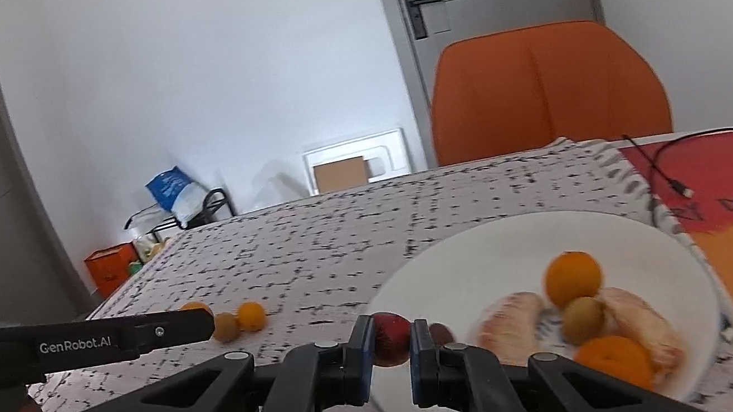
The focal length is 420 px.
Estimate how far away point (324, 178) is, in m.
1.842
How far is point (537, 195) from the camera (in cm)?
40.4
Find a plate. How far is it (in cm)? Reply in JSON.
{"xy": [429, 272], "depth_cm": 28.7}
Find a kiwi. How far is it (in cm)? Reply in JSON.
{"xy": [585, 319], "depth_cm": 20.8}
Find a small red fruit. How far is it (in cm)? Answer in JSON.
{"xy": [390, 339], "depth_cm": 12.3}
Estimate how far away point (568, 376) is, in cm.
8.0
